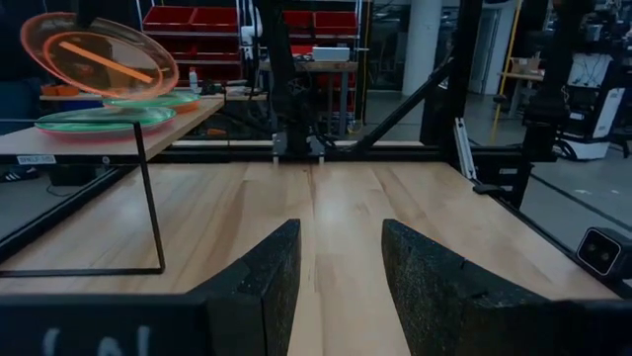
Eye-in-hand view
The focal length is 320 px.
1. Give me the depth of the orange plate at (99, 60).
about 0.40 metres
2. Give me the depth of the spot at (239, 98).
about 2.72 metres
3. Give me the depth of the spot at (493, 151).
about 0.79 metres
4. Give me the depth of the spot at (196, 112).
about 0.55 metres
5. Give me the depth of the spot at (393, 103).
about 4.42 metres
